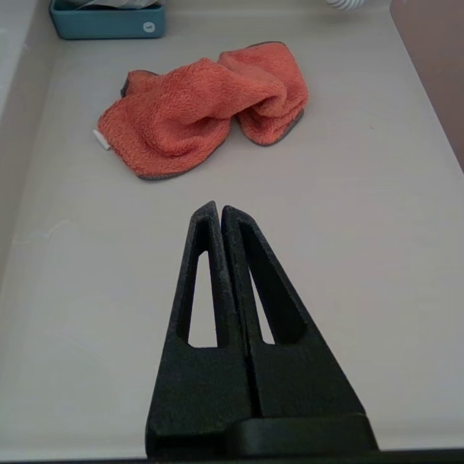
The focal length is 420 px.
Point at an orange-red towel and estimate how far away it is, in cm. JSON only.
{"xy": [164, 126], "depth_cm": 32.7}
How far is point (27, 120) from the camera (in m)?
0.351
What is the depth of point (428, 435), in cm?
25.6
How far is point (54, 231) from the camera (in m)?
0.325
